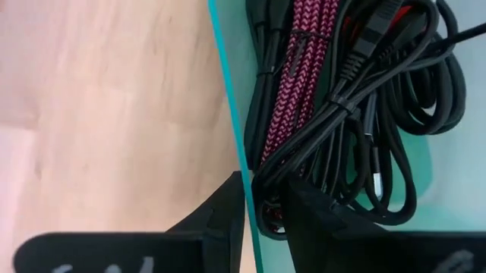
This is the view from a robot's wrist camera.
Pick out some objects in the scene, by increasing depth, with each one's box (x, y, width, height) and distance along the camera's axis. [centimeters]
- pink braided cable: [262, 0, 77, 163]; 10.9 cm
- teal plastic bin: [208, 0, 278, 273]; 14.2 cm

